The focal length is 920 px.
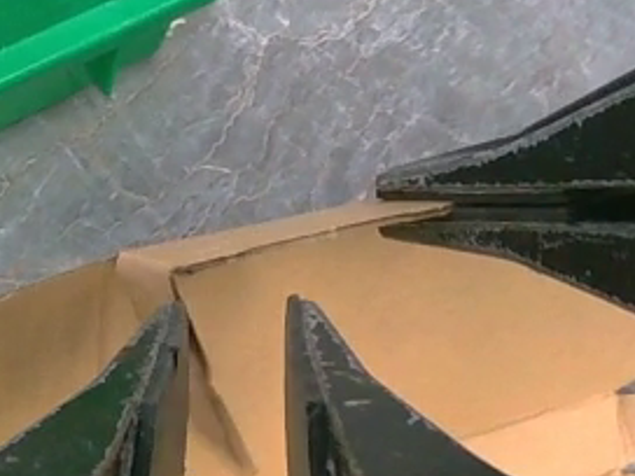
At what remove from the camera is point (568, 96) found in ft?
1.340

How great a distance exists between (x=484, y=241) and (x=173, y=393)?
69 mm

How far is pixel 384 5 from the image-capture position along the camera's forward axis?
39.5cm

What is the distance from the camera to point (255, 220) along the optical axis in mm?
339

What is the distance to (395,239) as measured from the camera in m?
0.187

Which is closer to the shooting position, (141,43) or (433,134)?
(141,43)

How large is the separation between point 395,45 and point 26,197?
16.8cm

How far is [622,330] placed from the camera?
0.301 m

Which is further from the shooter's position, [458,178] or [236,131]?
[236,131]

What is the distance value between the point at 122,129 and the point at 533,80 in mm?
183

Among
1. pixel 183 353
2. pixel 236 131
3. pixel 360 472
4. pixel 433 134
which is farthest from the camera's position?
pixel 433 134

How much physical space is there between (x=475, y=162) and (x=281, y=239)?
3.8 cm

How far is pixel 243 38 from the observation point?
0.367 m

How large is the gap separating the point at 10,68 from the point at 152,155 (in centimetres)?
8.1

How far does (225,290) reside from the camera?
0.546 feet

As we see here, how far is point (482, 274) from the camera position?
22.5 cm

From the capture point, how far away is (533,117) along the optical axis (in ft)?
1.305

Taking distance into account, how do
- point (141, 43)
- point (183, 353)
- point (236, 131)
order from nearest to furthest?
point (183, 353), point (141, 43), point (236, 131)

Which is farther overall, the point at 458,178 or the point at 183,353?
the point at 458,178

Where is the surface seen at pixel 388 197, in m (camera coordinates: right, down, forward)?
(0.014, -0.008, 0.189)

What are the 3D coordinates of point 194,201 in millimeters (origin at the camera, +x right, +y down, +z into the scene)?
(-45, -13, 333)

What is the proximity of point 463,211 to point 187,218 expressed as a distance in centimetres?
17.5

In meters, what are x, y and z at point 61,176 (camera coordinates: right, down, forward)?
(-0.091, -0.022, 0.321)
